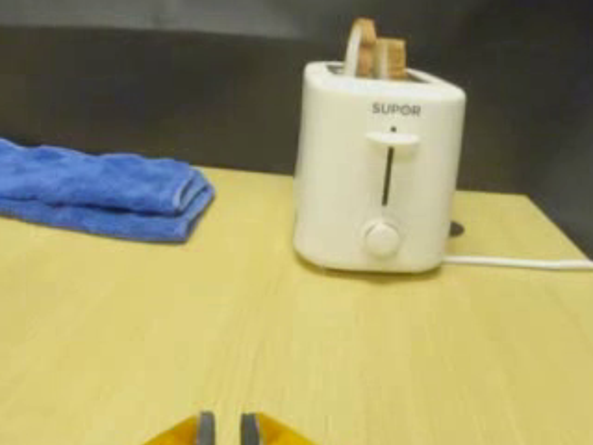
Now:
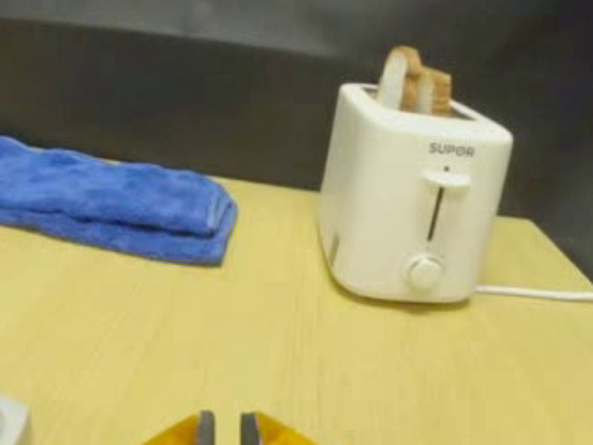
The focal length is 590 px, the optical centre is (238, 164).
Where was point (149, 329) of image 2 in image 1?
[100, 299]
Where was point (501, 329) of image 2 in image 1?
[475, 299]
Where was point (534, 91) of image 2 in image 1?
[512, 60]
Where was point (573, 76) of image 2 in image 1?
[550, 42]
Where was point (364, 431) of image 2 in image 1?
[296, 394]
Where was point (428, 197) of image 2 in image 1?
[379, 159]
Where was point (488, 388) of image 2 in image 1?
[445, 355]
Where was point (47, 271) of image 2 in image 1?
[15, 251]
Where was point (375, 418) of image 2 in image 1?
[312, 382]
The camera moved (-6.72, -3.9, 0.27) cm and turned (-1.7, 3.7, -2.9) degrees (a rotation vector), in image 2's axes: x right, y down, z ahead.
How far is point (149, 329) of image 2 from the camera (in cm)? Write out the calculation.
In image 1: (100, 299)
Lens distortion: too large to triangulate
Depth by eye ≈ 39.6 cm
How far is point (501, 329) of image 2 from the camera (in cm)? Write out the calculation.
In image 1: (475, 299)
Lens distortion: too large to triangulate
Depth by eye ≈ 42.8 cm
